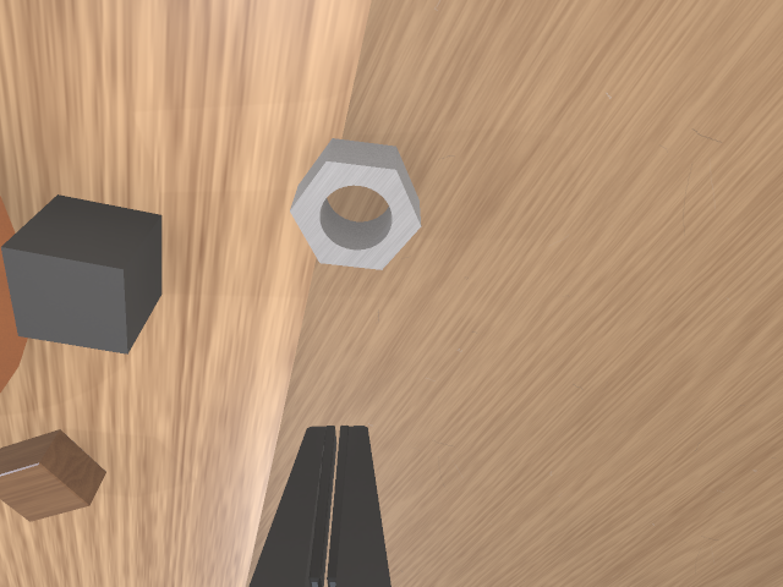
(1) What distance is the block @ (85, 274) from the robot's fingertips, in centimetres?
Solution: About 9.6 centimetres
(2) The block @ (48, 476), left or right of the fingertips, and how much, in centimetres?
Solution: Left 12.6 centimetres
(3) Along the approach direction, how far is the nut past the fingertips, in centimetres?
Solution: About 8.3 centimetres
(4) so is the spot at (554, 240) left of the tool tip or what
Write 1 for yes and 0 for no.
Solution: 0
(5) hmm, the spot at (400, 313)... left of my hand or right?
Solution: Right
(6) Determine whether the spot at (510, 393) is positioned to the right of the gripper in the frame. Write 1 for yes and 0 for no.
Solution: 1
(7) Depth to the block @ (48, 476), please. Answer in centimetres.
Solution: About 22.9 centimetres
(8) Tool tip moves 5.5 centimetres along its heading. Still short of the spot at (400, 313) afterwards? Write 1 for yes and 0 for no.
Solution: 1
